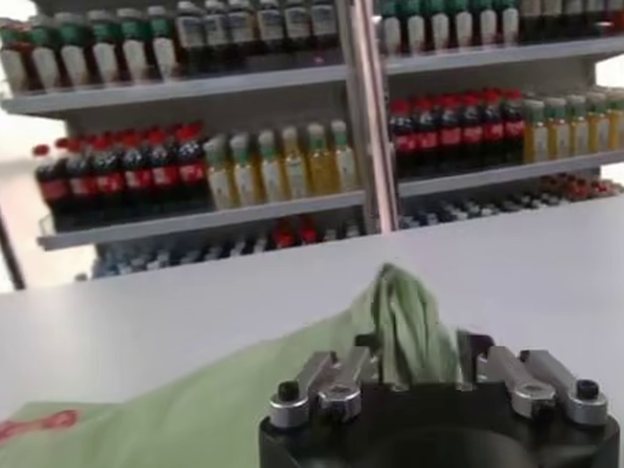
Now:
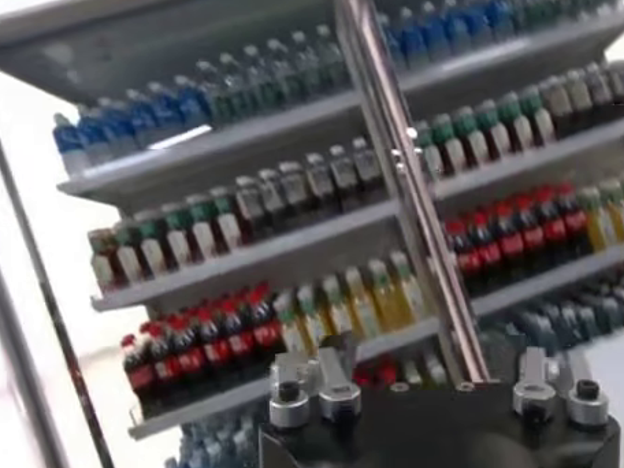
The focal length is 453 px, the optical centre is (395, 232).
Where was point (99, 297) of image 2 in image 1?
[8, 96]
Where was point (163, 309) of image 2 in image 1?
[83, 127]
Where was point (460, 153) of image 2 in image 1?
[420, 33]
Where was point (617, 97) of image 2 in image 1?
[586, 14]
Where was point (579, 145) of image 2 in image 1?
[538, 55]
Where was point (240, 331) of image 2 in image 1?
[165, 165]
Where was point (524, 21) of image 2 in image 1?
out of view
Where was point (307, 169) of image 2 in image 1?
[257, 9]
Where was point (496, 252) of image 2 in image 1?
[433, 140]
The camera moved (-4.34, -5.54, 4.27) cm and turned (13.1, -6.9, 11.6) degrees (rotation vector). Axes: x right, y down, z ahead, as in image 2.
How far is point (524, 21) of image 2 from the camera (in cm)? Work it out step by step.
Same point in image 1: out of view, so can't triangulate
Depth by eye ~ 139.4 cm
